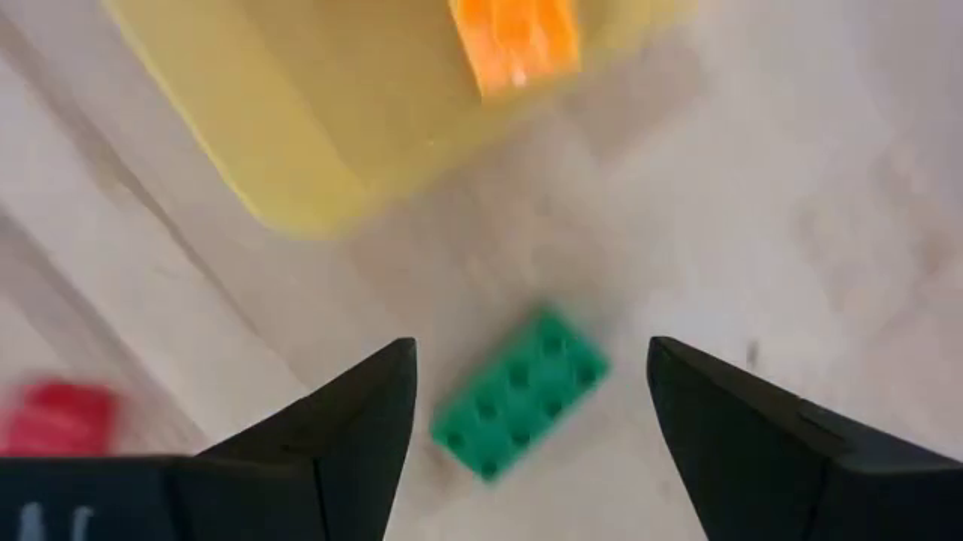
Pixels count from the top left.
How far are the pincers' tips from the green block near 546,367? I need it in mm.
That's about 59 mm.
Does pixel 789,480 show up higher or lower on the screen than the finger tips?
Pixel 789,480 is lower in the 2D image.
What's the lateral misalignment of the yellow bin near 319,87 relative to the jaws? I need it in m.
0.063 m left, roughly.
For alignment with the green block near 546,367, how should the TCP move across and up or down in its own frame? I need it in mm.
You'd move 11 mm right and 32 mm down.
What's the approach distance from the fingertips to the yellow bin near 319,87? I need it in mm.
Approx. 70 mm.
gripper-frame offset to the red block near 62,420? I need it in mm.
You'd move 160 mm left, 53 mm down and 45 mm forward.
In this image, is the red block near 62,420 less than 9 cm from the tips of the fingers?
Nope.
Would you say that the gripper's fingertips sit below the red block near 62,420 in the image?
Nope.
